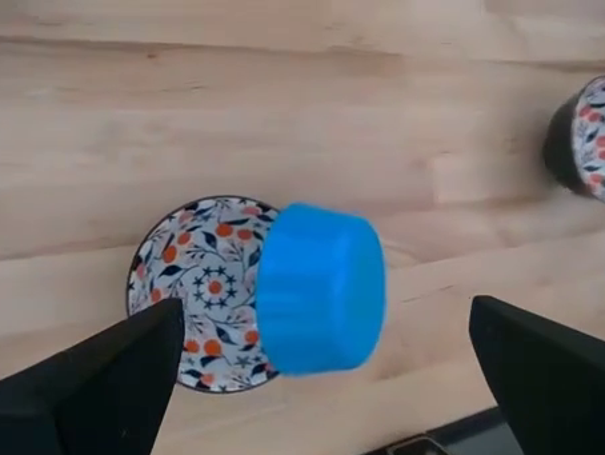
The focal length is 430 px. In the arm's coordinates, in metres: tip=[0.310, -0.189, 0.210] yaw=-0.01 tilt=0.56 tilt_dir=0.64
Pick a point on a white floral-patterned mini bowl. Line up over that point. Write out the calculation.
White floral-patterned mini bowl: pixel (196, 262)
Going straight down, the gripper lands at: (177, 267)
Gap right in the picture ≈ 0.014 m
Gap up in the picture ≈ 0.003 m
Picture right, in the arm's axes = (cos(yaw), sin(yaw)) = (cos(-0.01), sin(-0.01)) = (1.000, -0.010)
Picture up, in the arm's axes = (-sin(yaw), cos(yaw)) = (0.010, 1.000)
Move = gap right × picture right + gap up × picture up = 0.014 × (1.000, -0.010) + 0.003 × (0.010, 1.000) = (0.014, 0.003) m
New position = tip + move = (0.310, -0.189) + (0.014, 0.003) = (0.324, -0.186) m
Length of the move = √(0.014² + 0.003²) = 0.014 m
Lined up to begin with (within 0.02 m)? 0.014 < 0.02, so yes
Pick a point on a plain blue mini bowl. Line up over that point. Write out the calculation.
Plain blue mini bowl: pixel (320, 275)
Going straight down, the gripper lands at: (177, 267)
Gap right in the picture ≈ 0.062 m
Gap up in the picture ≈ 0.000 m
Picture right, in the arm's axes = (cos(yaw), sin(yaw)) = (cos(-0.01), sin(-0.01)) = (1.000, -0.010)
Picture up, in the arm's axes = (-sin(yaw), cos(yaw)) = (0.010, 1.000)
Move = gap right × picture right + gap up × picture up = 0.062 × (1.000, -0.010) + 0.000 × (0.010, 1.000) = (0.062, -0.001) m
New position = tip + move = (0.310, -0.189) + (0.062, -0.001) = (0.372, -0.190) m
Length of the move = √(0.062² + (-0.001)²) = 0.062 m
Lined up to begin with (within 0.02 m)? 0.062 ≥ 0.02, so no
